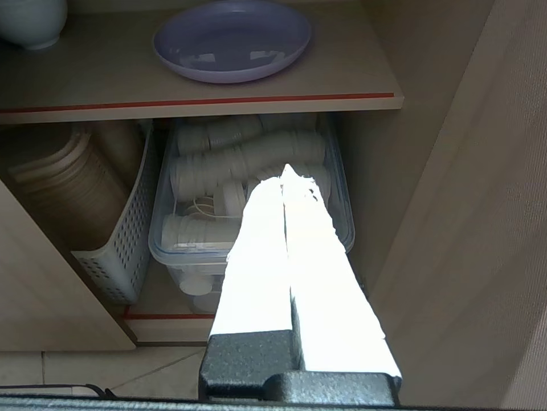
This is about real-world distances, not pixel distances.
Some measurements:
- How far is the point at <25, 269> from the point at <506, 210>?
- 50.6cm
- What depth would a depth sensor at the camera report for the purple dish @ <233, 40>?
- 49.9cm
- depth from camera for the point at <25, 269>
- 43.4cm
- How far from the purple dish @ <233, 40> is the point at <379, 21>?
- 19.2cm
